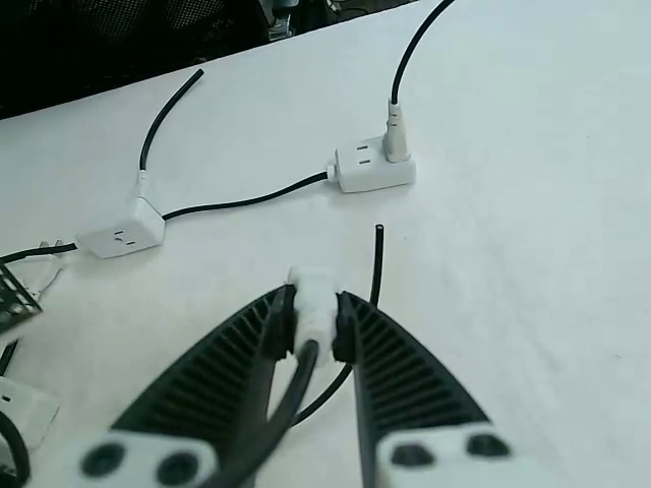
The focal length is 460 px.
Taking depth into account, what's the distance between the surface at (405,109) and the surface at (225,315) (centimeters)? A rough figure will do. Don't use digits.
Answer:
Nineteen centimetres
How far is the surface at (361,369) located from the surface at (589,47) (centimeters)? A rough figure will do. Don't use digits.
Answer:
Thirty-two centimetres
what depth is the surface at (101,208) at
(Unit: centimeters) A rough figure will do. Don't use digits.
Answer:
Thirty-four centimetres
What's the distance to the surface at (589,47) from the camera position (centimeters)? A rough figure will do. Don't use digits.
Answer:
Thirty-one centimetres
